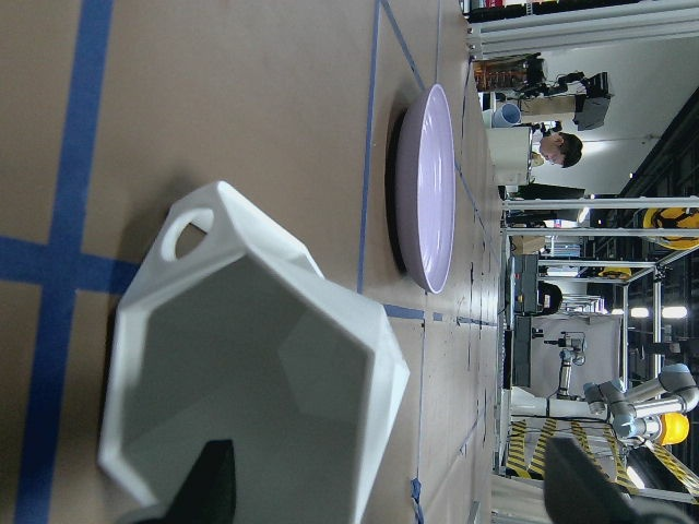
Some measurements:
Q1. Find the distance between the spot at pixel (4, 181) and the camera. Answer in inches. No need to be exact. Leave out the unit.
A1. 4

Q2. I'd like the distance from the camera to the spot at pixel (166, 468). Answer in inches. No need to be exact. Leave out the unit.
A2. 6

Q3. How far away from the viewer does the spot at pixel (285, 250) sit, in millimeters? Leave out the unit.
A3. 207

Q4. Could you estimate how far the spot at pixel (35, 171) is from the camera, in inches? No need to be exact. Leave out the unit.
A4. 5

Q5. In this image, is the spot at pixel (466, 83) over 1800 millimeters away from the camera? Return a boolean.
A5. false

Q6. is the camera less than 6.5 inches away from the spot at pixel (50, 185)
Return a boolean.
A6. true

